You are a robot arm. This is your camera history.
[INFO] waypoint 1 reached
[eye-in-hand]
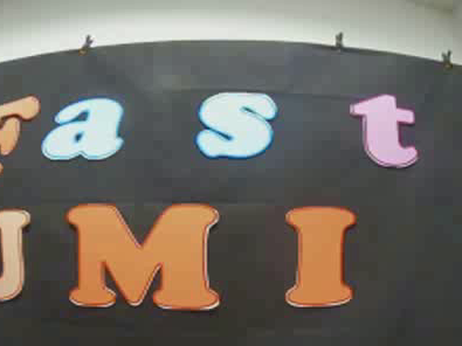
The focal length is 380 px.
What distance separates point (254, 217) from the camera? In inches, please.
About 35.4 inches from the camera.
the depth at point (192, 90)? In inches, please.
That's 39.9 inches.
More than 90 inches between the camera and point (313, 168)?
no
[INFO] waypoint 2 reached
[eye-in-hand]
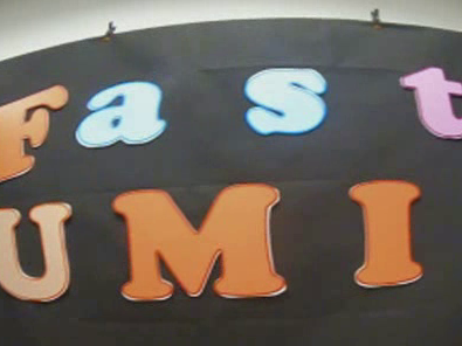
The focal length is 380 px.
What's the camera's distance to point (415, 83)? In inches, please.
Depth: 35.5 inches.
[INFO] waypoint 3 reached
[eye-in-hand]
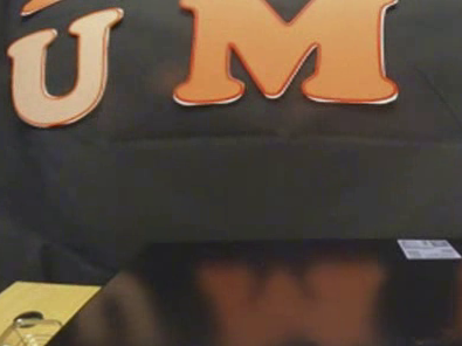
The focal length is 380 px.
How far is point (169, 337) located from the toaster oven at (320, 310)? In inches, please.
I get 3.8 inches.
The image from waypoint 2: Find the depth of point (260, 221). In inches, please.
The depth is 32.3 inches.
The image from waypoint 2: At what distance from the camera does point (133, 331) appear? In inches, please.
Close to 31.1 inches.
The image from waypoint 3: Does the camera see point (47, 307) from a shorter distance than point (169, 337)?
no
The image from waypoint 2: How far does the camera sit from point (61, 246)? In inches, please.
It's roughly 33.9 inches from the lens.
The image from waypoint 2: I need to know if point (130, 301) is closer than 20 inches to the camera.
no
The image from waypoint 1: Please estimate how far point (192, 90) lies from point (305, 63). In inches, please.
Best guess: 12.8 inches.
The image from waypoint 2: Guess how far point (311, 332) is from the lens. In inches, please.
The camera is 29.4 inches from point (311, 332).
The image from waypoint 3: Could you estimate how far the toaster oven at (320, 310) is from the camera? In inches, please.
It's about 8.7 inches away.
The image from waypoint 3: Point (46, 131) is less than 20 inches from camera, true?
no
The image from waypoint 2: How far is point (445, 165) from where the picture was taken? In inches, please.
It's 32.4 inches away.
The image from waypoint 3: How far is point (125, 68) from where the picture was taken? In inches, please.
It's about 27.3 inches away.
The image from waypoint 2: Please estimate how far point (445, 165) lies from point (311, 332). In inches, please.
That's roughly 22.0 inches.
